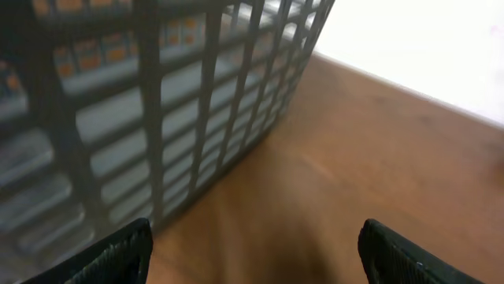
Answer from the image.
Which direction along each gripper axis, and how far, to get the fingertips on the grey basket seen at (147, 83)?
4.3 cm left, 4.8 cm up and 3.5 cm forward, relative to the hand.
